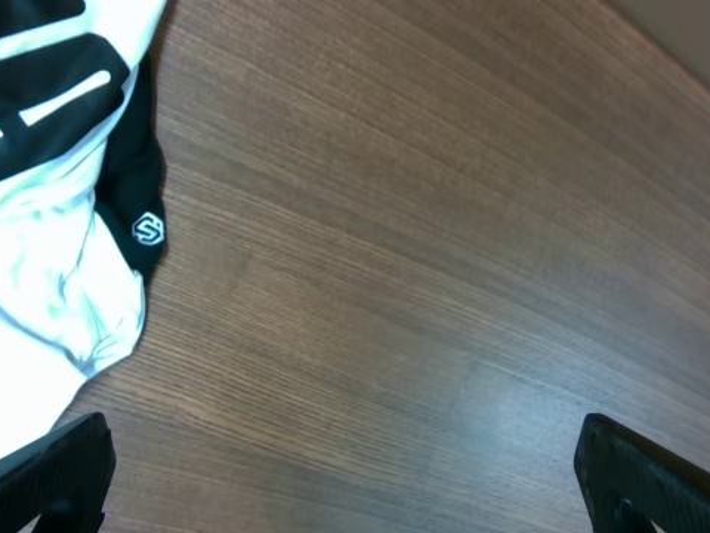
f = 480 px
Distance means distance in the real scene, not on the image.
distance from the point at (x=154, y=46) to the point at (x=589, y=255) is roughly 31.7 cm
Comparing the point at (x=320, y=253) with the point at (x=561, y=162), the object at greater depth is the point at (x=561, y=162).
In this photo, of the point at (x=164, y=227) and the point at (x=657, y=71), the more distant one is the point at (x=657, y=71).
